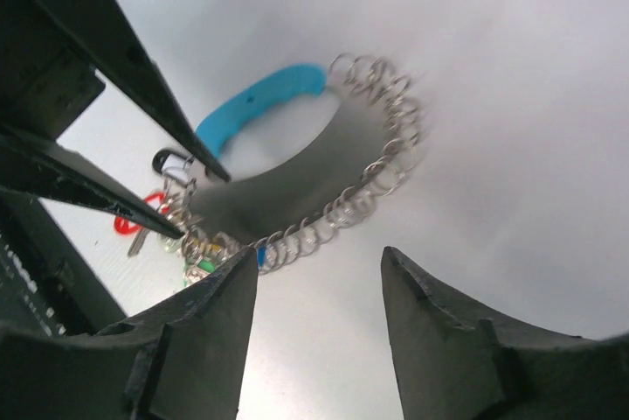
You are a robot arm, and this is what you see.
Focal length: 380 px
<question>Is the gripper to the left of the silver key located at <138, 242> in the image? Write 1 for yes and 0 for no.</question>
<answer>0</answer>
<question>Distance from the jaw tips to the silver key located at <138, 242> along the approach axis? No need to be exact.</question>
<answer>8 centimeters</answer>
